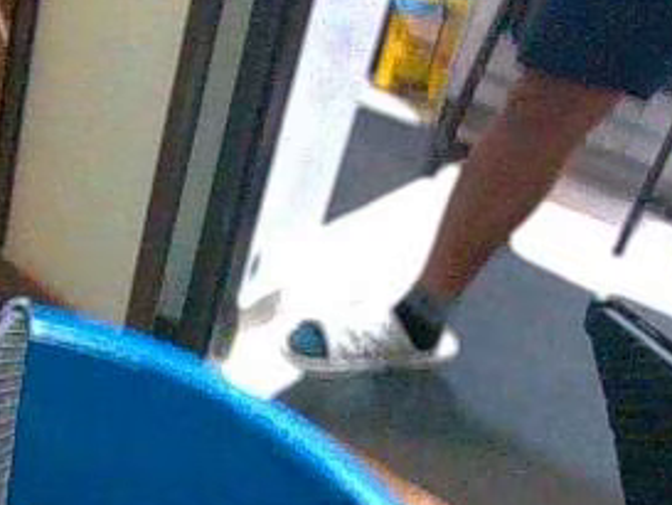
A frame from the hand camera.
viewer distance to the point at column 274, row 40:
108.6cm.
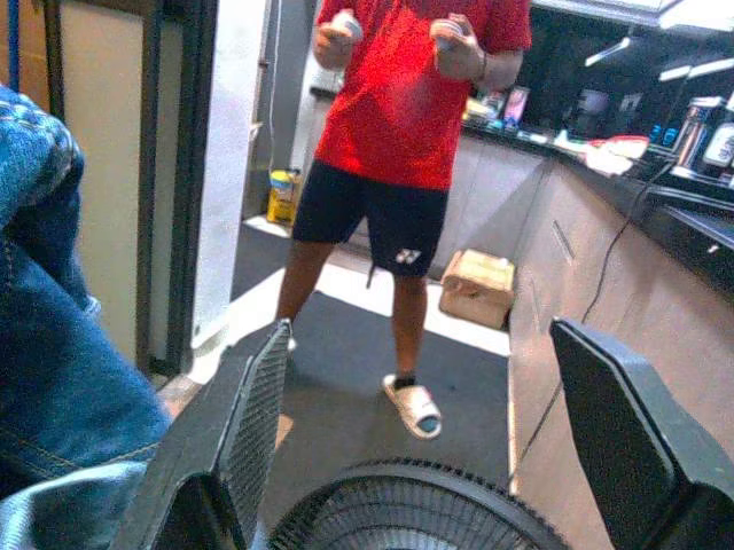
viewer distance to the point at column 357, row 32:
95.0cm.
